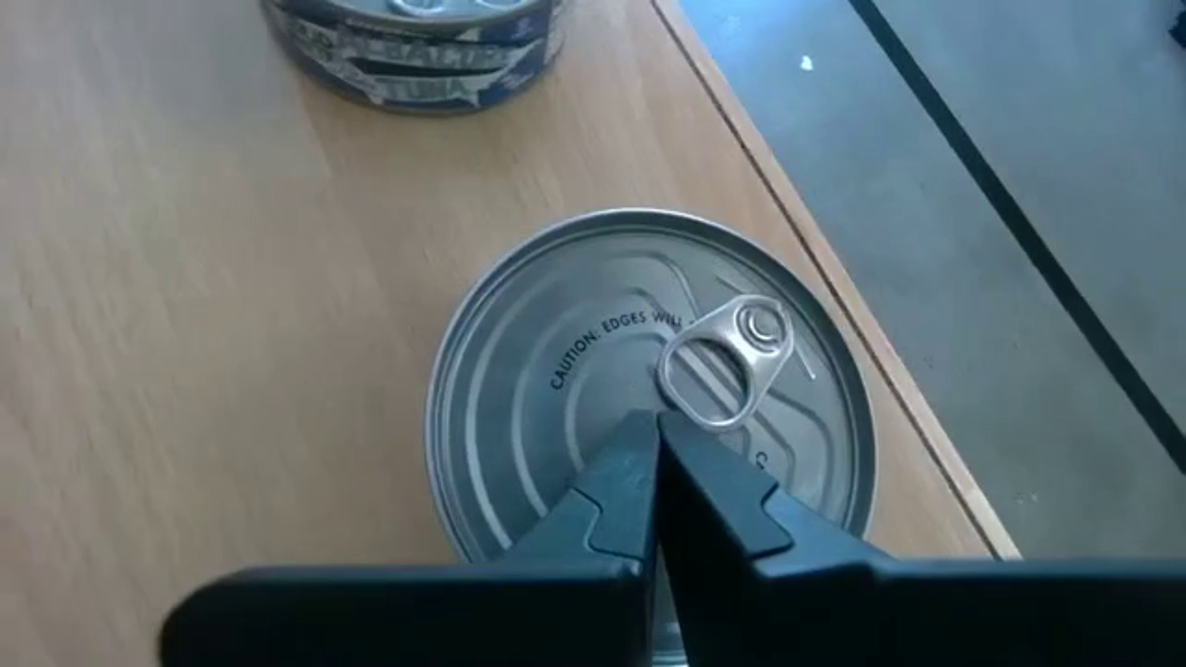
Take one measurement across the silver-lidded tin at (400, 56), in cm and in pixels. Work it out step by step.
Physical size ≈ 6.4 cm
Endpoints: (291, 56), (553, 56)
Size in pixels = 553 - 291 = 262 px
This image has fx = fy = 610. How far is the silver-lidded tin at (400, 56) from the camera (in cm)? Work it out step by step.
Distance = focal length * physical size / size in pixels = 610 * 6.4 / 262 = 14.9 cm
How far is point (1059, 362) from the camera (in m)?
1.204
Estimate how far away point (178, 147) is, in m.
0.135
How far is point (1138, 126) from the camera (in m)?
1.505
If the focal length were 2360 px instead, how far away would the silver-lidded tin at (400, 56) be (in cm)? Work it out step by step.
Distance = focal length * physical size / size in pixels = 2360 * 6.4 / 262 = 57.6 cm
